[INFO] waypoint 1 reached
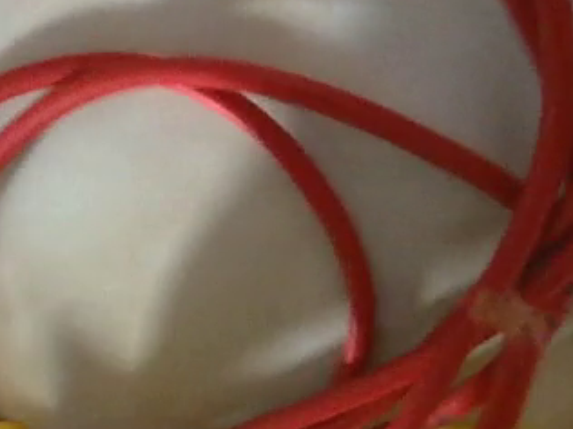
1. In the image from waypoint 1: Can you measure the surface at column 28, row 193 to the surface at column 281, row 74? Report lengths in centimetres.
3.5 cm
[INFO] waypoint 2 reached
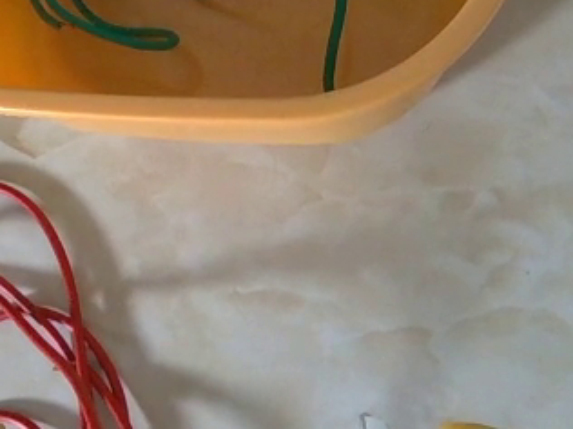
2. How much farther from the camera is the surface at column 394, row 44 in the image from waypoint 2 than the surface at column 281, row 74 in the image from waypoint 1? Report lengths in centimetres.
13.5 cm
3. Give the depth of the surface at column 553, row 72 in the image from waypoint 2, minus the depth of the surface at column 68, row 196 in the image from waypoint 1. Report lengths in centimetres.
12.3 cm
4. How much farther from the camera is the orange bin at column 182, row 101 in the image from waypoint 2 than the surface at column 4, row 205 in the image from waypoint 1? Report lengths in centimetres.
6.6 cm
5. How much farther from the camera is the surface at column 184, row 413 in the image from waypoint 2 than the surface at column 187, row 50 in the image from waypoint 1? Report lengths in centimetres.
12.9 cm
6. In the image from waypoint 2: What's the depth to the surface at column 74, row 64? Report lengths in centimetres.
22.6 cm
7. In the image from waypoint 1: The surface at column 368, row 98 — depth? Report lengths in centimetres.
7.9 cm
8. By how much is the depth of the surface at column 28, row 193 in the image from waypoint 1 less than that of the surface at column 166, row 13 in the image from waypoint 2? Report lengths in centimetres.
14.0 cm
